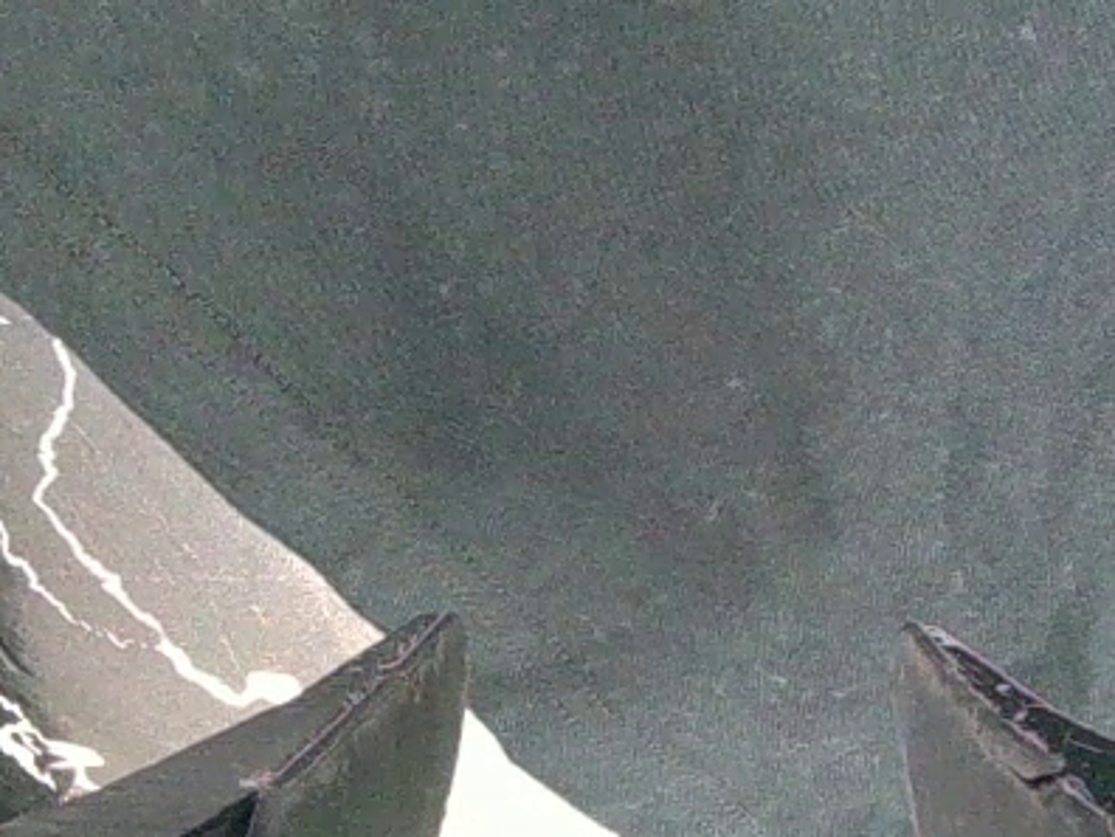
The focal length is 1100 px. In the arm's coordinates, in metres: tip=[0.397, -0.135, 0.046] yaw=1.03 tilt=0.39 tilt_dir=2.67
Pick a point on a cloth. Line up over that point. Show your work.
Cloth: at (770, 243)
Going straight down, the gripper lands at: (685, 530)
Gap right in the picture ≈ 0.011 m
Gap up in the picture ≈ 0.048 m
Picture right, in the arm's axes = (cos(yaw), sin(yaw)) = (cos(1.03), sin(1.03)) = (0.515, 0.857)
Picture up, in the arm's axes = (-sin(yaw), cos(yaw)) = (-0.857, 0.515)
Move = gap right * picture right + gap up * picture up = 0.011 * (0.515, 0.857) + 0.048 * (-0.857, 0.515) = (-0.035, 0.034) m
New position = tip + move = (0.397, -0.135) + (-0.035, 0.034) = (0.362, -0.101) m
Distance to move = sqrt((-0.035)^2 + 0.034^2) = 0.049 m
Already lined up (within 0.02 m)? 0.049 >= 0.02, so no
